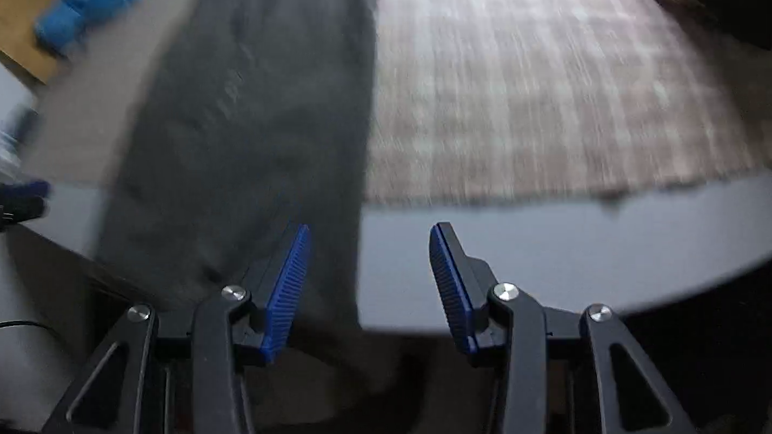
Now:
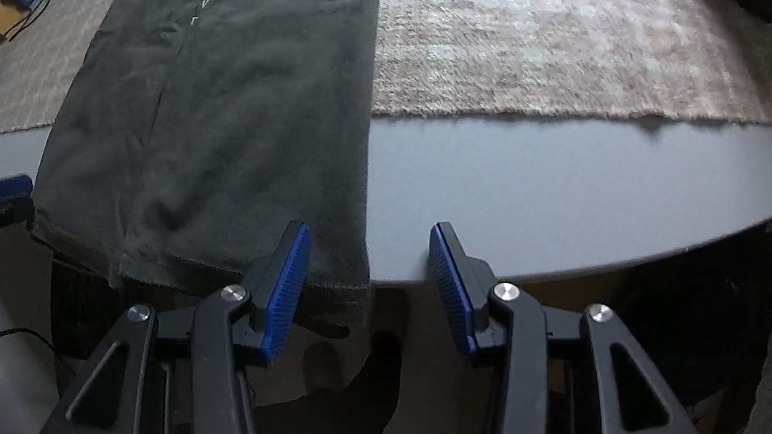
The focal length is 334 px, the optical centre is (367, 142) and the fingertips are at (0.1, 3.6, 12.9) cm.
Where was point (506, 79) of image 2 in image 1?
[475, 167]
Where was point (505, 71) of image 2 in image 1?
[475, 159]
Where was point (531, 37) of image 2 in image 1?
[503, 123]
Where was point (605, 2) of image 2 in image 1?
[583, 74]
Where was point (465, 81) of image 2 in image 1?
[440, 171]
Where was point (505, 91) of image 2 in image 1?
[474, 178]
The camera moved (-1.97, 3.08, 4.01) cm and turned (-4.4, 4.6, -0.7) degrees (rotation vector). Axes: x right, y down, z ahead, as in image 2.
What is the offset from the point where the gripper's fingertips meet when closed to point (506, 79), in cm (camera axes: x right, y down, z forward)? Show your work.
Same point in image 1: (475, 167)
Lens distortion: too large to triangulate
Estimated depth: about 14.8 cm
Right of the camera: about 6.7 cm
Down from the camera: about -3.0 cm
Offset = (right, down, depth) - fingertips = (6.7, -3.0, 14.8) - (0.1, 3.6, 12.9) = (6.6, -6.6, 1.9) cm
Between the fingers? no
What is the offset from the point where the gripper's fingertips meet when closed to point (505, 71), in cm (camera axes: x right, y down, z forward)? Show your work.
Same point in image 1: (475, 159)
Lens distortion: too large to triangulate
Estimated depth: about 15.0 cm
Right of the camera: about 6.7 cm
Down from the camera: about -3.5 cm
Offset = (right, down, depth) - fingertips = (6.7, -3.5, 15.0) - (0.1, 3.6, 12.9) = (6.6, -7.1, 2.1) cm
Between the fingers? no
